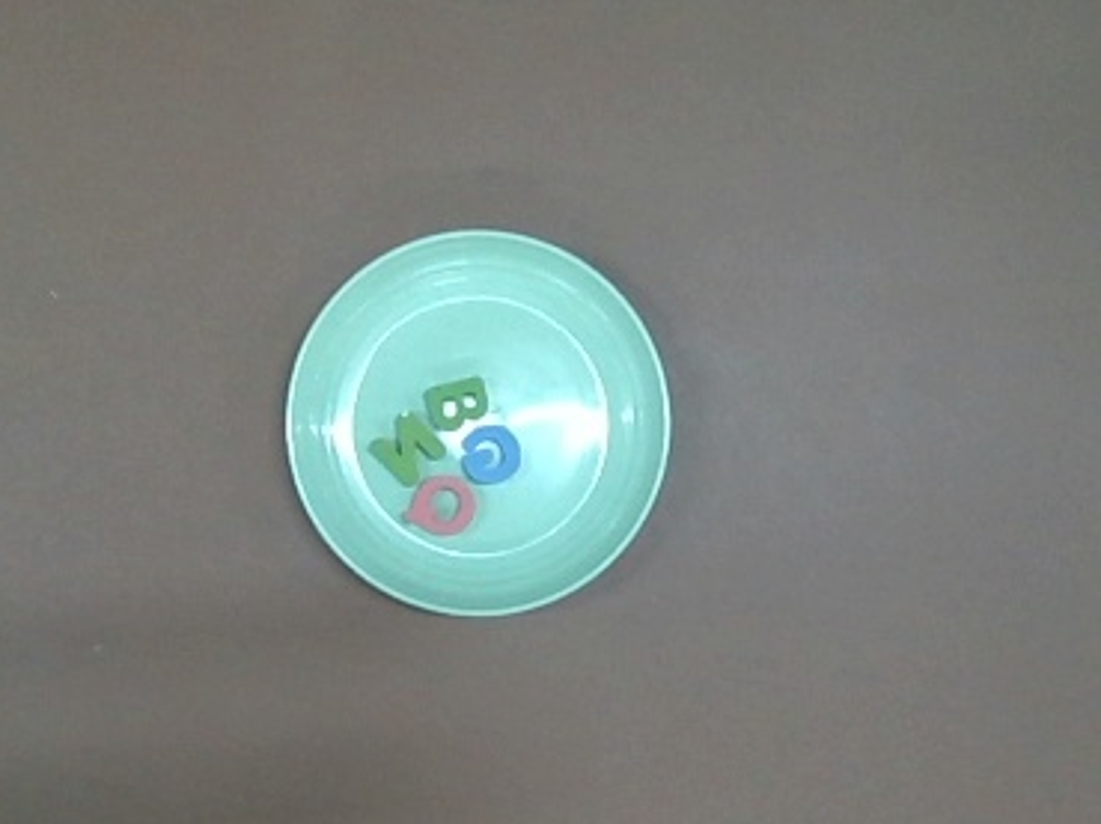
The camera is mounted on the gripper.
For the green plate at pixel column 474, row 397, the width is 198 mm.
Along the camera's viewing axis, the green plate at pixel column 474, row 397 is 609 mm out.
